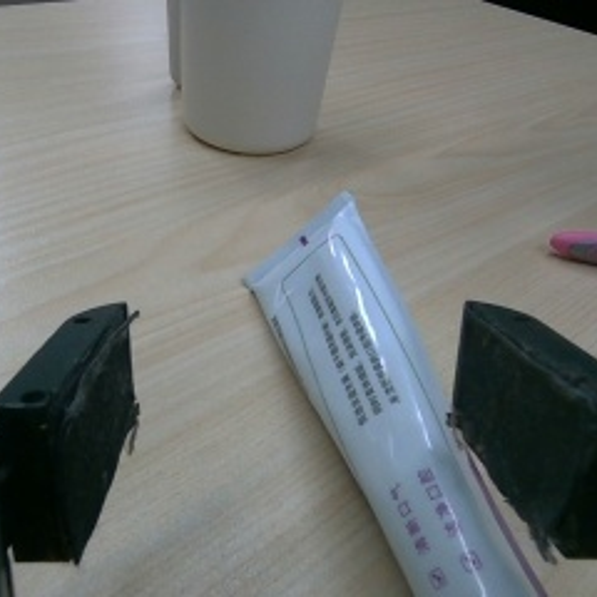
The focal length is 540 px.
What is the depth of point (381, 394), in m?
0.118
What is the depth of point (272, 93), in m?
0.235
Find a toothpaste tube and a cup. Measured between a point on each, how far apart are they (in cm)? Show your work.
Toothpaste tube: at (322, 284), depth: about 15.3 cm
Cup: at (252, 46), depth: about 22.0 cm
Difference in the image plane: about 10.2 cm
Depth difference = 22.0 - 15.3 = 6.7 cm
Total distance = sqrt(difference in the image plane^2 + depth difference^2) = sqrt(10.2^2 + 6.7^2) = 12.2 cm
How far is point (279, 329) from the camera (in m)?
0.159
